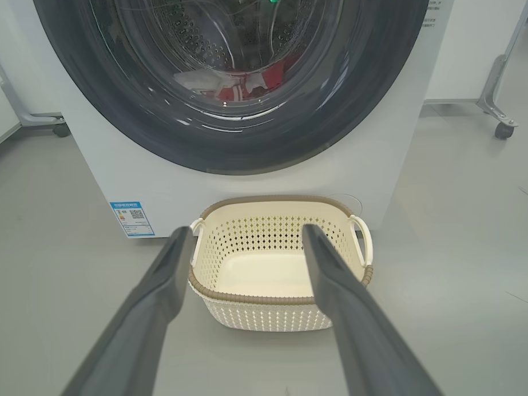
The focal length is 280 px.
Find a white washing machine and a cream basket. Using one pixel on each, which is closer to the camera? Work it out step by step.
White washing machine: at (236, 90), depth ≈ 45.8 cm
Cream basket: at (249, 274), depth ≈ 57.5 cm
Depths: 45.8 < 57.5
Answer: white washing machine
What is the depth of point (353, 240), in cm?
47.1
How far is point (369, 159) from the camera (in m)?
0.48
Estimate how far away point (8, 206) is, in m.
0.80
